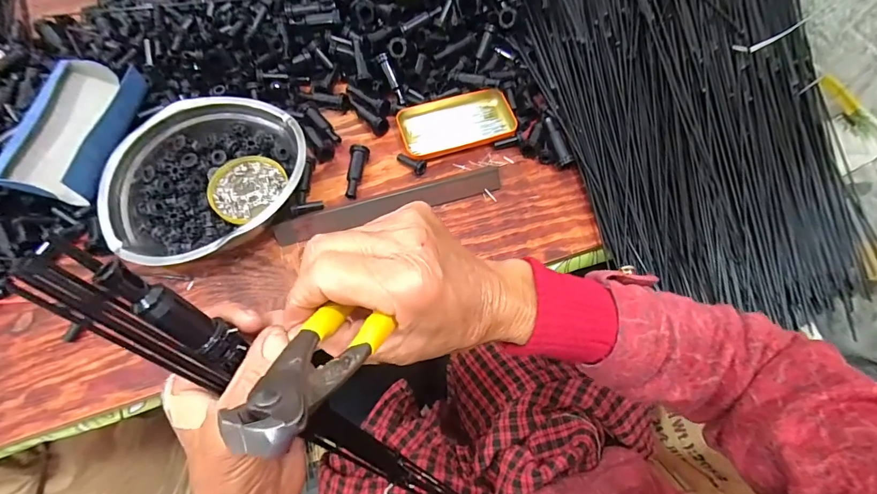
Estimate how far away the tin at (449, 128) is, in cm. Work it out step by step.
Endpoints: (400, 138), (512, 110)
Real size ≈ 14.7 cm
Size in pixels = √((512 - 400)² + (138 - 110)²) = 115 px
Focal length ≈ 420 px
Depth = focal length · real size / size in pixels = 420 · 14.7 / 115 = 53.7 cm
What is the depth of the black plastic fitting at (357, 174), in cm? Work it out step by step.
Endpoints: (360, 144), (353, 199)
Real size ≈ 6.6 cm
Size in pixels = √((360 - 353)² + (199 - 144)²) = 55 px
Depth = focal length · real size / size in pixels = 420 · 6.6 / 55 = 50.4 cm
